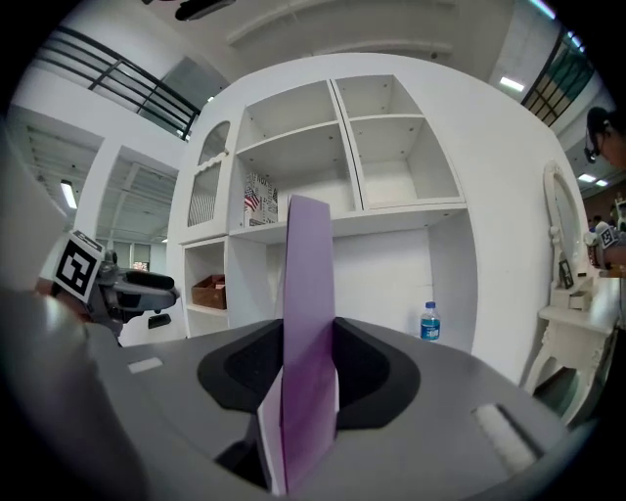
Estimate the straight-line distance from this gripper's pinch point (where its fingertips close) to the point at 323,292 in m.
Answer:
0.025

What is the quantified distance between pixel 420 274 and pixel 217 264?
2.989ft

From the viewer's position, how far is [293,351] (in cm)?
9.5

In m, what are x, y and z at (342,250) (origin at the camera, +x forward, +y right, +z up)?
(0.604, 0.128, -0.014)

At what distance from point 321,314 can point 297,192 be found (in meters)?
0.637

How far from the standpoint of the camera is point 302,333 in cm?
9.9

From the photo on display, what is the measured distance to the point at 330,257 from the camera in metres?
0.111

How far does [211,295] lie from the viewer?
457mm

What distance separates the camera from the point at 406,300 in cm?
51.3

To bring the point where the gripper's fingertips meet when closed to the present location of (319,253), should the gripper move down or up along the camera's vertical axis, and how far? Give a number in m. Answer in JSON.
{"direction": "up", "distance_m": 0.048}

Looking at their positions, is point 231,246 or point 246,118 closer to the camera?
point 231,246

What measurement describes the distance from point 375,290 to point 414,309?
0.605 feet

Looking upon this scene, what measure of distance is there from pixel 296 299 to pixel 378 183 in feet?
2.084

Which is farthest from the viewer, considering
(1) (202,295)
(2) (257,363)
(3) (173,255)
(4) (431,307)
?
(3) (173,255)

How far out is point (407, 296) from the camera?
51.4 cm

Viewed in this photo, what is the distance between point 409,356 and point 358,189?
0.363 metres

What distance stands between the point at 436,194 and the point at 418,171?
0.148 metres

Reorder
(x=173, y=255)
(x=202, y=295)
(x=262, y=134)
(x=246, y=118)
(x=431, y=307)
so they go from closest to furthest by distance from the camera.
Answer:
(x=431, y=307) → (x=202, y=295) → (x=246, y=118) → (x=262, y=134) → (x=173, y=255)

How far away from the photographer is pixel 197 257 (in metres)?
0.551

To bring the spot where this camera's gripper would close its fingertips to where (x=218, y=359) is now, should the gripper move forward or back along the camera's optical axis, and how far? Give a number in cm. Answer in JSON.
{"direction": "back", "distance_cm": 5.8}

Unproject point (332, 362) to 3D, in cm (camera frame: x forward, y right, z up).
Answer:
(9.9, 1.6, -9.0)

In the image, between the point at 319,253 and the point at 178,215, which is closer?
the point at 319,253

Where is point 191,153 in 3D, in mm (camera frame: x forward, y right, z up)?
(1233, -1374, 1077)

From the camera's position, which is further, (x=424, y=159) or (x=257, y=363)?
(x=424, y=159)

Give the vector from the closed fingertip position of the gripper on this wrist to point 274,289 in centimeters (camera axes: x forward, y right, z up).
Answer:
(55.8, -16.8, -14.1)

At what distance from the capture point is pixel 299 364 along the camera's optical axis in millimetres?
94

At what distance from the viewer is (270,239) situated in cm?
54.9
